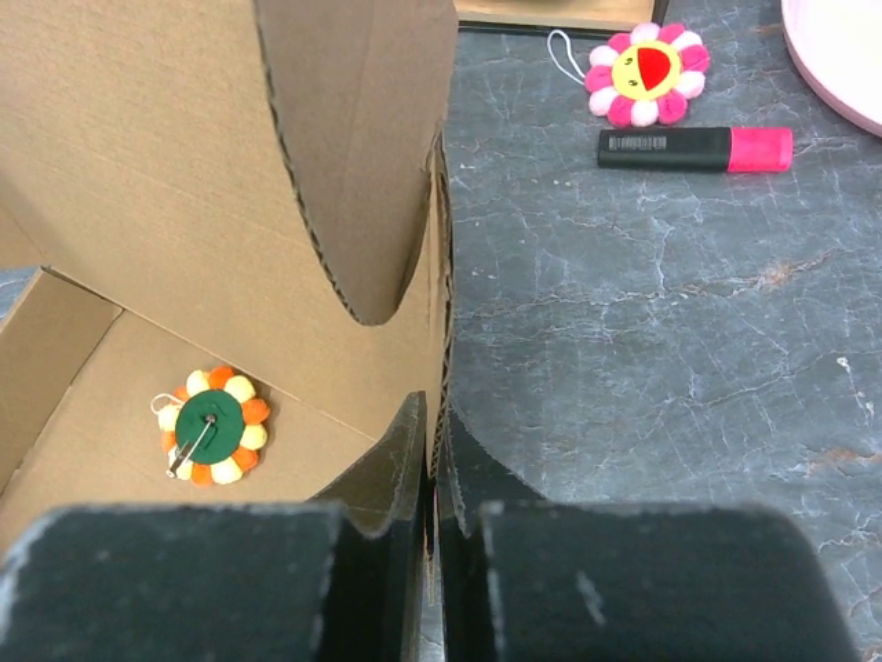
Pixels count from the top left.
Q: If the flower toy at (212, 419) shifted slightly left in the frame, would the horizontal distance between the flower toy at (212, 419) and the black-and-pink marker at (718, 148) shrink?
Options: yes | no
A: no
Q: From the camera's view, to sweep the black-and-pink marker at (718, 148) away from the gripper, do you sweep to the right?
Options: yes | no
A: yes
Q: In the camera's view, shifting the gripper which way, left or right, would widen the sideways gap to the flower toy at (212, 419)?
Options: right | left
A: right
